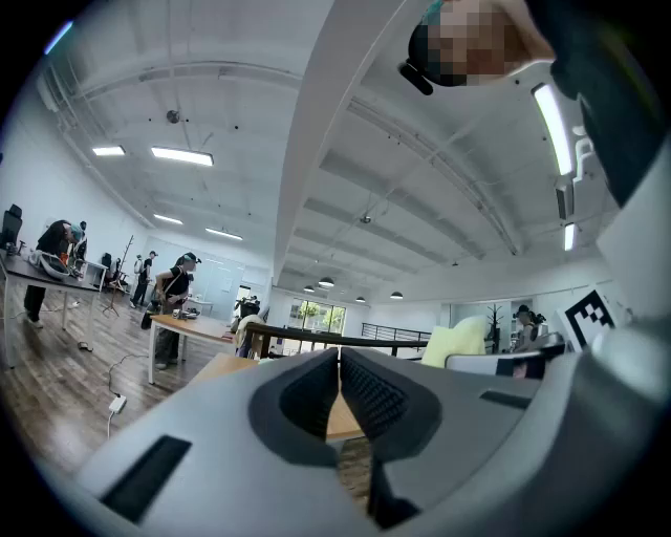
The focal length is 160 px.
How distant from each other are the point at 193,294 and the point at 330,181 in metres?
4.945

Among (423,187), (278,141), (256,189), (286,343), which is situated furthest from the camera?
(286,343)

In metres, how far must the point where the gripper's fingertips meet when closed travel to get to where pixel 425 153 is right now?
2.401

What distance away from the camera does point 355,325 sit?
239.34 inches

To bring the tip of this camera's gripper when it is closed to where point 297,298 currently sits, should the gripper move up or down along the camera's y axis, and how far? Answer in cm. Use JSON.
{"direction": "down", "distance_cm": 102.2}

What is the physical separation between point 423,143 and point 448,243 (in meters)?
3.319

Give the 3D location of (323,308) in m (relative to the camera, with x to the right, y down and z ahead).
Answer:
(-0.434, 1.473, 5.919)

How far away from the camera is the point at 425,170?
2020 mm

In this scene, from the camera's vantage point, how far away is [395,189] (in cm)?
257.2

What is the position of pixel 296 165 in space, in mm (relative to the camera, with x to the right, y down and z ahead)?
(-278, -760, 999)

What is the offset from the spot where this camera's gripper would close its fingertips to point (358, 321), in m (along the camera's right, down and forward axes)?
(0.928, 2.010, 6.053)

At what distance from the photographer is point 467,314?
4.591 meters

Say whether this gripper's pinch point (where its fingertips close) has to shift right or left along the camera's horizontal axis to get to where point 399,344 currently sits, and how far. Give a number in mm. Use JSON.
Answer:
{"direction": "right", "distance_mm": 712}

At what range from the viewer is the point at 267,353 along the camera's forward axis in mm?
1124

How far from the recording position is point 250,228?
4.767 metres

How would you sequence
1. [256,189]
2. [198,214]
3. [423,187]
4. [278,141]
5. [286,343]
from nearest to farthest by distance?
[278,141], [423,187], [256,189], [198,214], [286,343]

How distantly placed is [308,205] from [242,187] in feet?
5.338

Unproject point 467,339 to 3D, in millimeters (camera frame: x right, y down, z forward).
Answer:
(161, 84, 150)

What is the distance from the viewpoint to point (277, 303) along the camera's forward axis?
574.1 cm

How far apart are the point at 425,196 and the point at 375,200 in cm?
94.7

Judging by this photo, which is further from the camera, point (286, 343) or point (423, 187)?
point (286, 343)

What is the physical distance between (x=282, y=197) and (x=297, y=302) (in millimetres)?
5089

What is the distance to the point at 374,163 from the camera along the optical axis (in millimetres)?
2180

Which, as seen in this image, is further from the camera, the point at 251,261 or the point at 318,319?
the point at 318,319

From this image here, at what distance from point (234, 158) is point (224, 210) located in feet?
7.335

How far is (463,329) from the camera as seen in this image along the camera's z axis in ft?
0.520

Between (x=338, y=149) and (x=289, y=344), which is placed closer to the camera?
(x=338, y=149)
